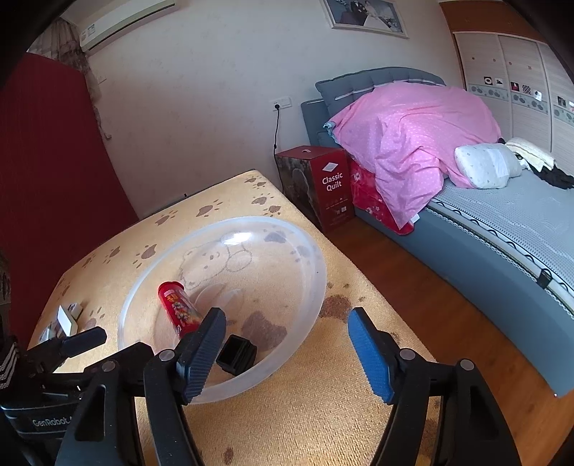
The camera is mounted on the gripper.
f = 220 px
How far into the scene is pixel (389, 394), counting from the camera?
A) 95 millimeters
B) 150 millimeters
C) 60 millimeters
C) 60 millimeters
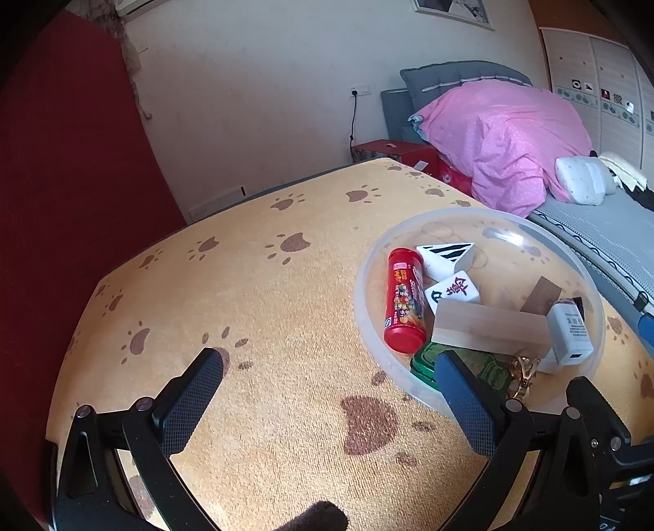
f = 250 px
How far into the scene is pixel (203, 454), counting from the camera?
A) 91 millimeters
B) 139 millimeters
B) 139 millimeters
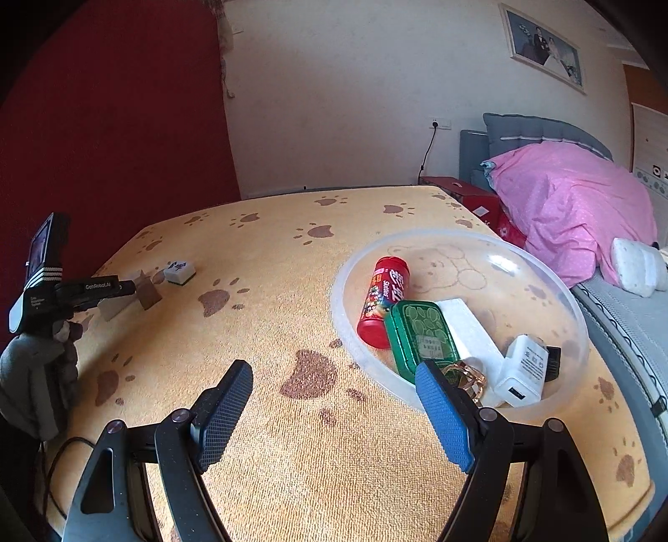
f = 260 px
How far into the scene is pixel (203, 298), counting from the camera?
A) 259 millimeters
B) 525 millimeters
A) 259 millimeters
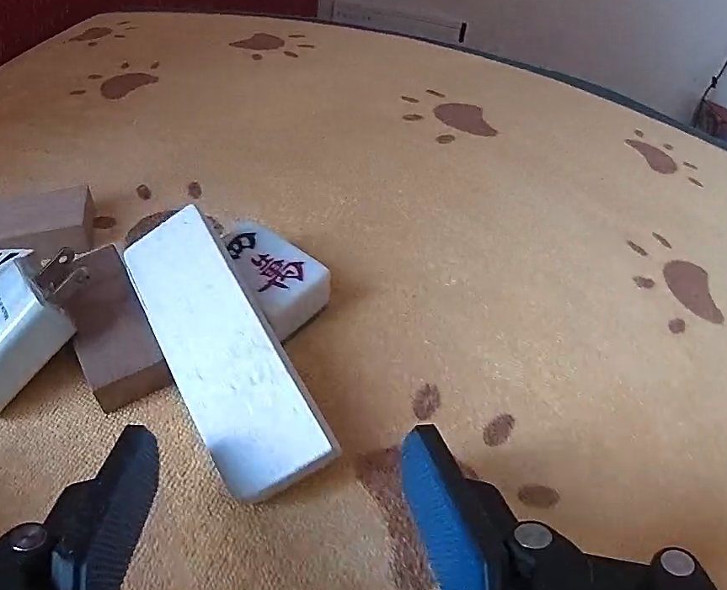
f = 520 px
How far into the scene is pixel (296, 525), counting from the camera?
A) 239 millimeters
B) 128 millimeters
B) 128 millimeters
